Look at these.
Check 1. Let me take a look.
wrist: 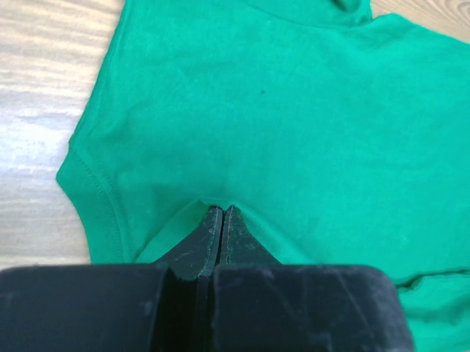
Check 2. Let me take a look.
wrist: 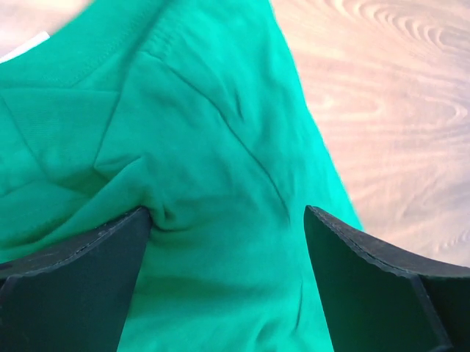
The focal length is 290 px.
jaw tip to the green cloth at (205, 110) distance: 5.7 cm
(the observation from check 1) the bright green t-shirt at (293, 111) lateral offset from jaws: right by 5.3 cm
